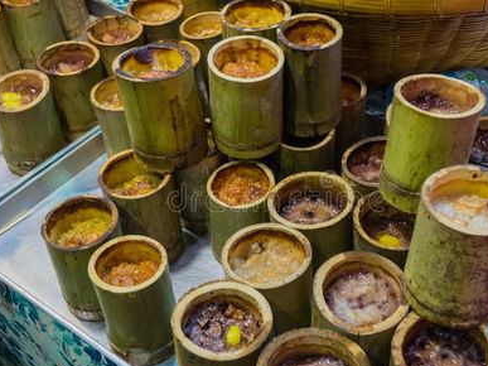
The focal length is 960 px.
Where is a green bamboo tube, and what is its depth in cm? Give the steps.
Pixel: (463, 251)
Edges: (441, 324), (486, 169)
Apparent size = √((486 - 441)² + (324 - 169)²) = 161 px
True size ≈ 10.0 cm
Distance = focal length × true size / apparent size = 960 × 10.0 / 161 = 59.6 cm
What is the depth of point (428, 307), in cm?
61.6
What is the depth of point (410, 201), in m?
0.670
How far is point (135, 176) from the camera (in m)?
0.781
